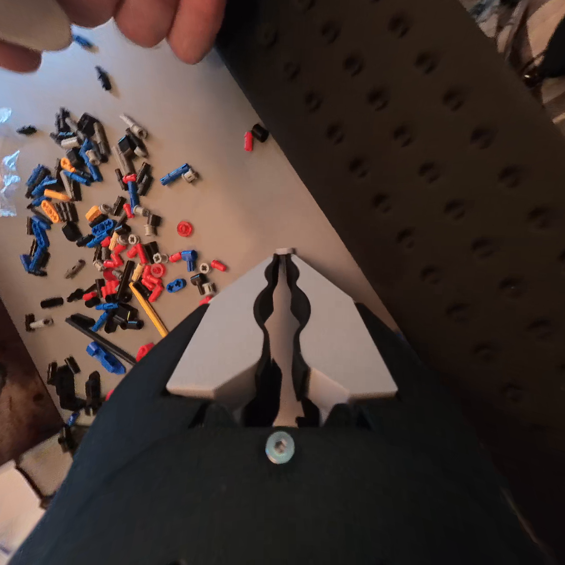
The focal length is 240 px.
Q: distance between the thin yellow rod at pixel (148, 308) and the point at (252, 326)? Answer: ~13.5cm
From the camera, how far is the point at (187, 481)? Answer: ~4.4cm
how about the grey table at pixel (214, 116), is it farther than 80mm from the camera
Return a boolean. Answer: true
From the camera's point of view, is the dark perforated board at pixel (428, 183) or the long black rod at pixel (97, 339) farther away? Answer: the long black rod
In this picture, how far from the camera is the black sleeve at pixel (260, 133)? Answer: ~14.5cm
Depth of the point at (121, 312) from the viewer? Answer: ~18.6cm
